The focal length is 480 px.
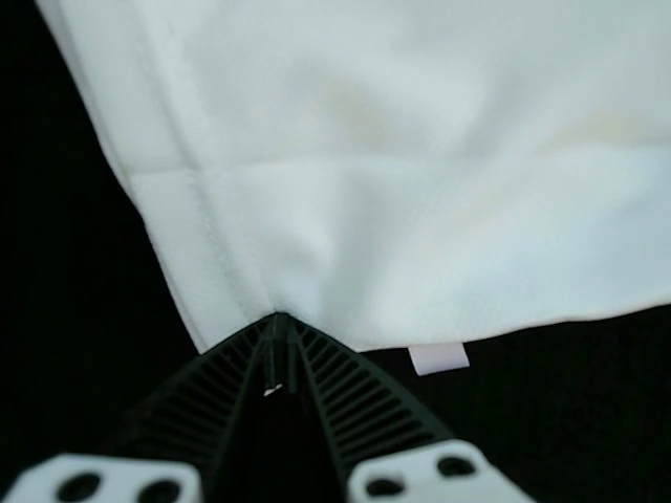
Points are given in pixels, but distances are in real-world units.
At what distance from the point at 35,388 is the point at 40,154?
0.235ft

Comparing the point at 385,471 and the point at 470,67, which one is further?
the point at 470,67

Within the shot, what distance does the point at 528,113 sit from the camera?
149mm

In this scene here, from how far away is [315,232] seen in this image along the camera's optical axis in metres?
0.146

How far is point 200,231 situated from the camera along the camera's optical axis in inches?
5.66

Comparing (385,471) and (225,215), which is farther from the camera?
(225,215)

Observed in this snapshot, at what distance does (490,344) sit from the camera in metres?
0.152

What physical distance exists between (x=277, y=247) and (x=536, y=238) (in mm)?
84

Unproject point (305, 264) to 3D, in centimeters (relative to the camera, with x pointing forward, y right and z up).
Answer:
(14.8, -0.6, -0.6)

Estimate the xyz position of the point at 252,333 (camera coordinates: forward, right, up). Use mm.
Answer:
(128, -19, -24)

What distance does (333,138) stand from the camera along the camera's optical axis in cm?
14.3

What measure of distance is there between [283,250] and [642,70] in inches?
4.95

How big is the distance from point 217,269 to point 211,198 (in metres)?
0.022

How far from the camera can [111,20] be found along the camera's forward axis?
0.425 feet

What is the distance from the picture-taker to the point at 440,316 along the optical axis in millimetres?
154

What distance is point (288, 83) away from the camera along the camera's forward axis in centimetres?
13.6

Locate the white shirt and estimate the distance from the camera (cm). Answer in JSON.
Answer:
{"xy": [419, 157], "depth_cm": 14.6}
